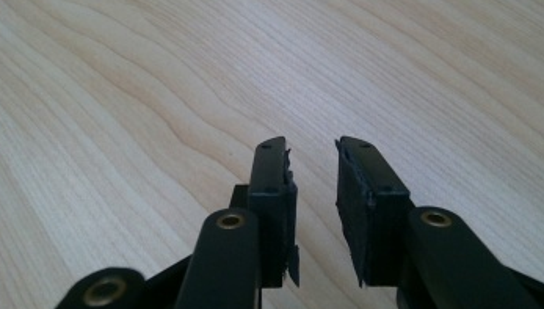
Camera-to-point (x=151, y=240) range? Close to 14.5 centimeters.
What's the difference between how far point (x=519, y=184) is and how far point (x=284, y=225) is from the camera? Just about 6.2 centimeters.
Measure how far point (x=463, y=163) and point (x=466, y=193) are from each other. They're about 1.3 centimeters apart.
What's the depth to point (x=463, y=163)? Point (x=463, y=163) sits about 14.5 centimeters away.
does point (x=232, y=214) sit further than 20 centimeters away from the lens Nope
